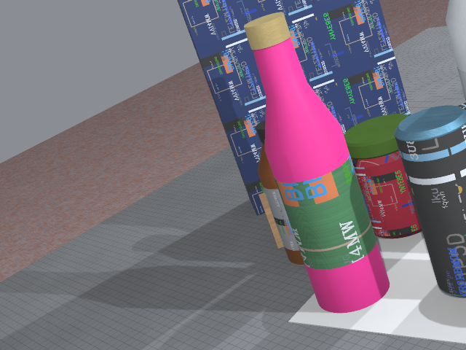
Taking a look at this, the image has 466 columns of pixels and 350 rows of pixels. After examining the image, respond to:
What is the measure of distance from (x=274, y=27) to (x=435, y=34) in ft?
2.662

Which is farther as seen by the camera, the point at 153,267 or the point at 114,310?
the point at 153,267

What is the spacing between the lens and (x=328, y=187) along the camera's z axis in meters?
0.581

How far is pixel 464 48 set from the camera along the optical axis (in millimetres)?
557

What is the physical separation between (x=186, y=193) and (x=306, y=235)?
415 mm

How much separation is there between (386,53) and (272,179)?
222 millimetres

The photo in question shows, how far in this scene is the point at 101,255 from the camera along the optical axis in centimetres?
90.3

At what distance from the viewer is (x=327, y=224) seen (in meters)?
0.590

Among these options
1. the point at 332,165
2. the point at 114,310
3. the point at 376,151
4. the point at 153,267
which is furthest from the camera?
the point at 153,267

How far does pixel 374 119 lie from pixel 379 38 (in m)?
0.135

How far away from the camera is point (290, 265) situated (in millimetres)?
724

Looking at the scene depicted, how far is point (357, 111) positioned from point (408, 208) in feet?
0.597

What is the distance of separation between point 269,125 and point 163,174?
10.219 ft

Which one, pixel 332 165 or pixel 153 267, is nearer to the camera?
pixel 332 165

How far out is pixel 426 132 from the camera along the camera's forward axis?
0.535m

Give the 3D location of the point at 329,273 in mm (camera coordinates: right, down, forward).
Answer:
(74, 75, 607)

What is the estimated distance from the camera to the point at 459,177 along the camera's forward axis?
54.1 cm

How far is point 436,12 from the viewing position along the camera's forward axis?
4811mm

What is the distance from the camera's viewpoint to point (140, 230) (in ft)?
3.069

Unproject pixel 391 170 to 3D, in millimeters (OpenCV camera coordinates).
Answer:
(133, -4, 669)

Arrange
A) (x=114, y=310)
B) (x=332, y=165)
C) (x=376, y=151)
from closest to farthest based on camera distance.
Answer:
(x=332, y=165) < (x=376, y=151) < (x=114, y=310)

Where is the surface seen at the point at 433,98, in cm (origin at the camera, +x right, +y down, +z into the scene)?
(25.6, -9.8, 101.4)
